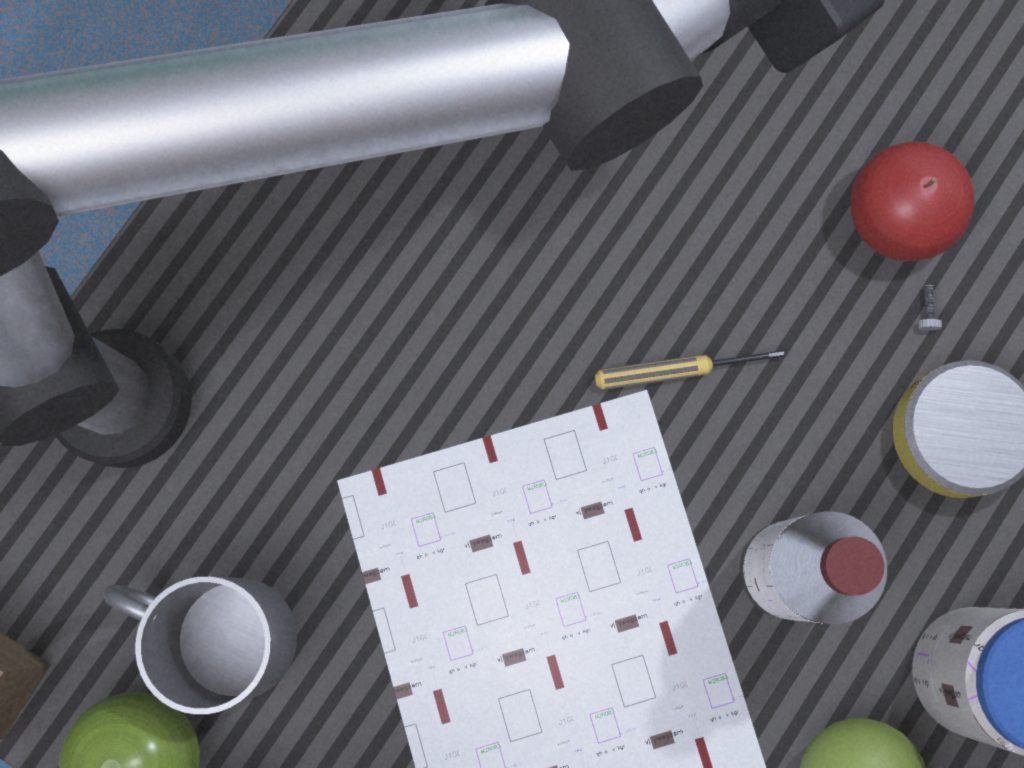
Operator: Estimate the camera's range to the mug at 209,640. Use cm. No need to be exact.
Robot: ~81 cm
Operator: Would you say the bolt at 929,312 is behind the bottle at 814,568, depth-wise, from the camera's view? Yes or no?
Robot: yes
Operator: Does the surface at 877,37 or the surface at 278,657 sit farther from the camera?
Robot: the surface at 877,37
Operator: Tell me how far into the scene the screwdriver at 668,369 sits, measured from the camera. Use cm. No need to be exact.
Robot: ~82 cm
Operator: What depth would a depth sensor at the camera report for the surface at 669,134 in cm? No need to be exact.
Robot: ~86 cm
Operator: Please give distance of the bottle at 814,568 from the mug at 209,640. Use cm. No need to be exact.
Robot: ~38 cm
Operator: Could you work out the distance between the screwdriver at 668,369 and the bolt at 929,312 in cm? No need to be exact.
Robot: ~18 cm
